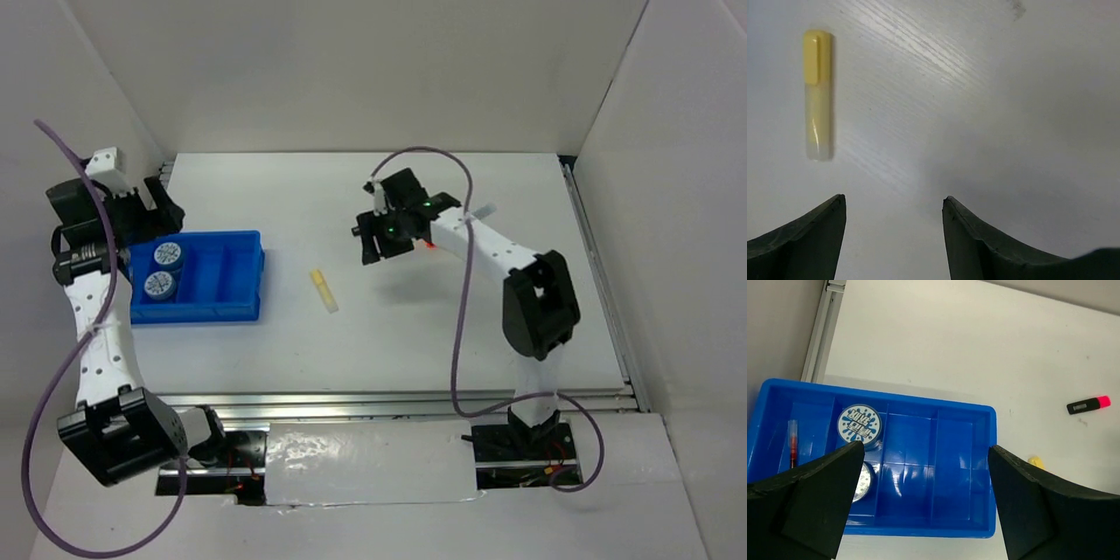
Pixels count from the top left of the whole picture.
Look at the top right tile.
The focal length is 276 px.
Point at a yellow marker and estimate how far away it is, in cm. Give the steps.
Position in the image: (819, 94)
Opposite edges: (817, 29), (819, 160)
Span in pixels = sqrt((819 - 817)^2 + (160 - 29)^2) = 131 px
Real span: about 11.9 cm
Distance = focal length * real span / span in pixels = 276 * 11.9 / 131 = 25.1 cm
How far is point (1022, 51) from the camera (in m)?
0.201
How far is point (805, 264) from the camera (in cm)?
9.1
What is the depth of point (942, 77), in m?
0.223
